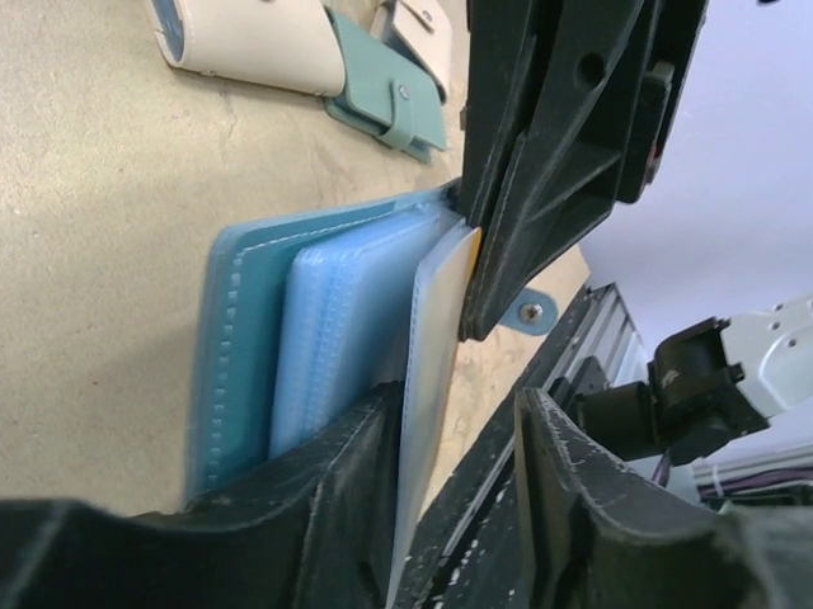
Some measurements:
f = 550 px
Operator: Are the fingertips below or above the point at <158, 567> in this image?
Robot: Above.
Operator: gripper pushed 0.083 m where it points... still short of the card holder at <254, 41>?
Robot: Yes.
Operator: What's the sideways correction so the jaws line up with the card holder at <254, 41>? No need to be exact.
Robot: Left: 0.11 m.
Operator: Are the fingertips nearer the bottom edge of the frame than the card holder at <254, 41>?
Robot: Yes.
